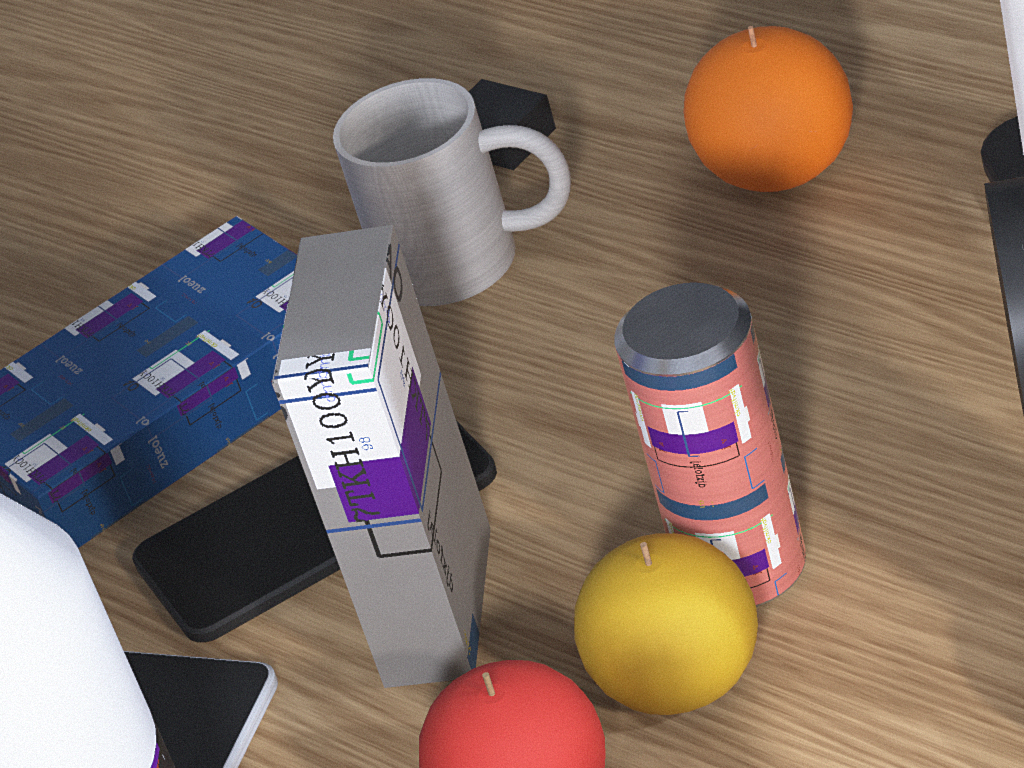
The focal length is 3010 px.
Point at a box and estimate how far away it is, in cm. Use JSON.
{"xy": [384, 455], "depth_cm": 113.8}
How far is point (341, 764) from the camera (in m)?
1.20
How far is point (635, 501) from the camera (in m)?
1.27
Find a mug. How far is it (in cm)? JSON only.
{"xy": [441, 184], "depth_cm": 136.7}
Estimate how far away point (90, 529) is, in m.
1.33
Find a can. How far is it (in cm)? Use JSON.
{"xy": [712, 430], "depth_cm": 114.4}
